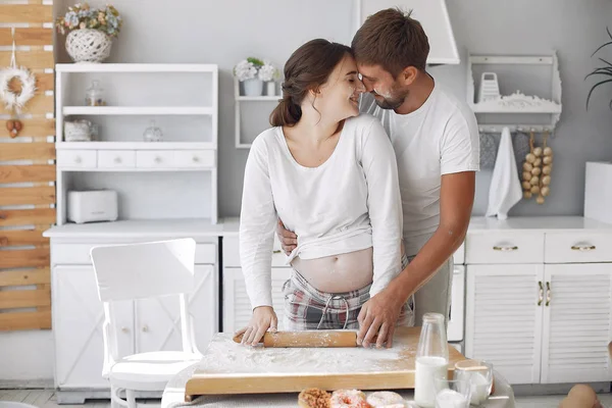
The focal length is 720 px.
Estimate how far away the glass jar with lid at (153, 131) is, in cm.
370.5
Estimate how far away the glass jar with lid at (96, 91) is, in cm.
370.7
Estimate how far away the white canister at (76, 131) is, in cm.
360.9
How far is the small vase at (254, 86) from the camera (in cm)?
372.7
